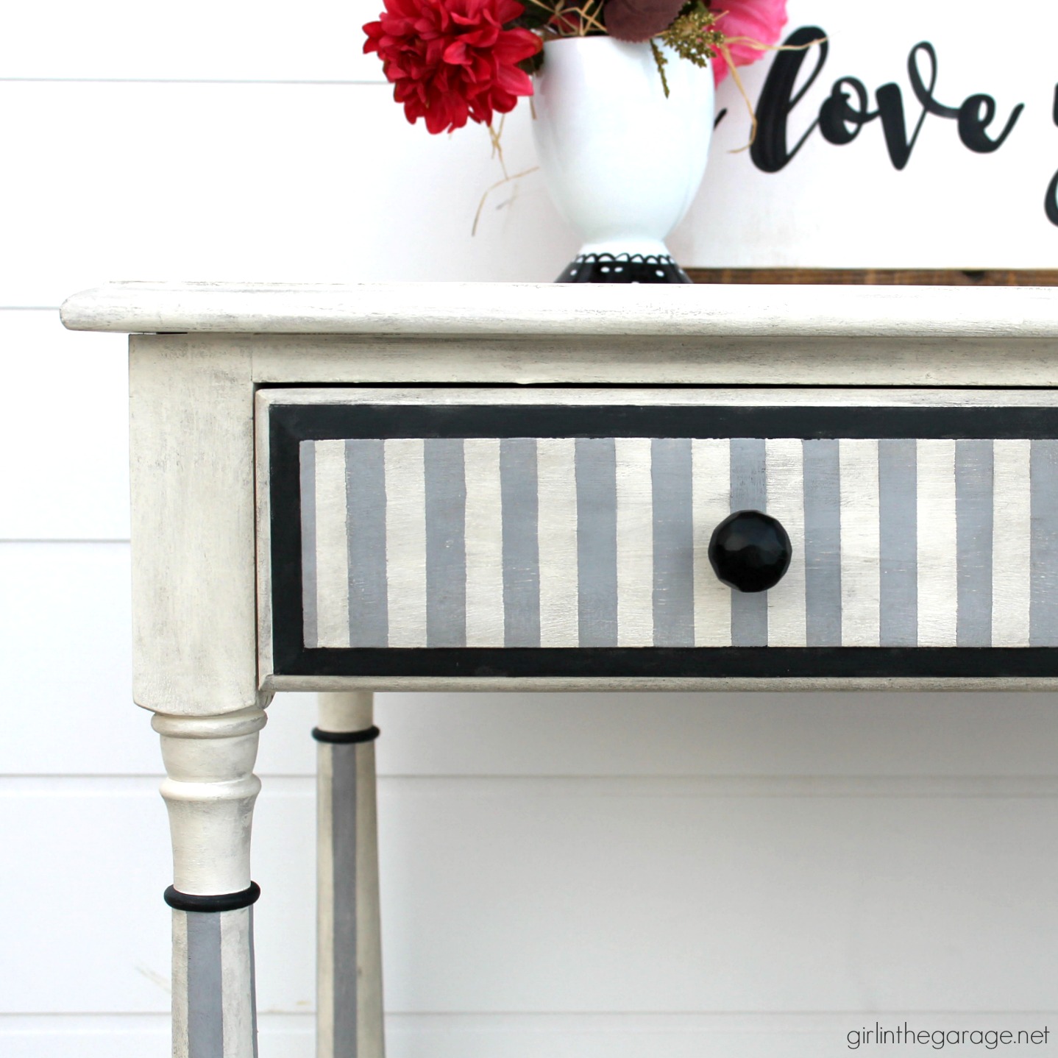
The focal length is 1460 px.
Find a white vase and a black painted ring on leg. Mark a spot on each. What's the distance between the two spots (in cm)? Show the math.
White vase: pixel (620, 151), depth ~ 77.6 cm
Black painted ring on leg: pixel (212, 900), depth ~ 59.4 cm
Difference across the image ~ 39.4 cm
Depth difference = 77.6 - 59.4 = 18.2 cm
Distance = sqrt(difference across the image**2 + depth difference**2) = sqrt(39.4**2 + 18.2**2) = 43.4 cm
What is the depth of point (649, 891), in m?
1.00
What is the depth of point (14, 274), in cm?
96.3
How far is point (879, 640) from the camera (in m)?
0.59
